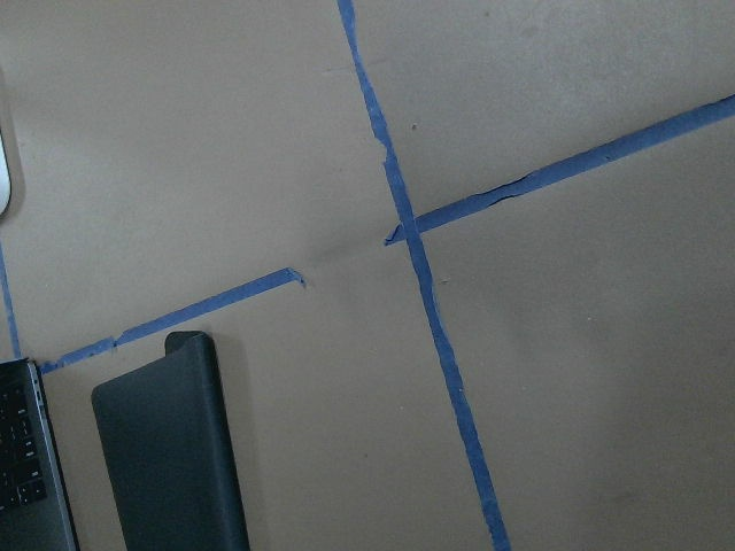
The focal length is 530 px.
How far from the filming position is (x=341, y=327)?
340mm

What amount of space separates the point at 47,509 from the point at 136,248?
0.237 meters

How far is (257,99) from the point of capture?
0.371 metres

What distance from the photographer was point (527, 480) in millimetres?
290

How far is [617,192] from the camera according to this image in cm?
27.3

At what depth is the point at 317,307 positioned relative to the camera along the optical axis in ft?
1.141

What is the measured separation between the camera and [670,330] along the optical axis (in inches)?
10.33

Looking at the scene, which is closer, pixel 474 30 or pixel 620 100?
pixel 620 100

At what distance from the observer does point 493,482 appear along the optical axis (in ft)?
0.977

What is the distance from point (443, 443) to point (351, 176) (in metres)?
0.173

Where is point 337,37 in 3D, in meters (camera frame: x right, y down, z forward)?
(-0.021, -0.154, 0.345)

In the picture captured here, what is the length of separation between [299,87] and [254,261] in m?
0.121

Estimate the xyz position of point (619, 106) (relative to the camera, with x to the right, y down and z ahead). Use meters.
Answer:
(0.129, -0.086, 0.273)

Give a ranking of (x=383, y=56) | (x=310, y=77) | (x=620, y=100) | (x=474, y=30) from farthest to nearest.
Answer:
(x=310, y=77), (x=383, y=56), (x=474, y=30), (x=620, y=100)

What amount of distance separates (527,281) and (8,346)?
0.465 m

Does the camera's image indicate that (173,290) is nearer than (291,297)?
No

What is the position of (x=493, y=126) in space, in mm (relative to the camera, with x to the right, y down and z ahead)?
(70, -83, 301)

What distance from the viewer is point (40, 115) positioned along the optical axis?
1.546ft

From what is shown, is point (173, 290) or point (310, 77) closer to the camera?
point (310, 77)

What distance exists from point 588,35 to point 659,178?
0.280ft

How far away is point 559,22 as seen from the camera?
0.286 metres

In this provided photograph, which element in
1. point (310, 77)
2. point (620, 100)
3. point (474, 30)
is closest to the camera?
point (620, 100)

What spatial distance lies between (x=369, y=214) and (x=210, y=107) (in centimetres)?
15.4
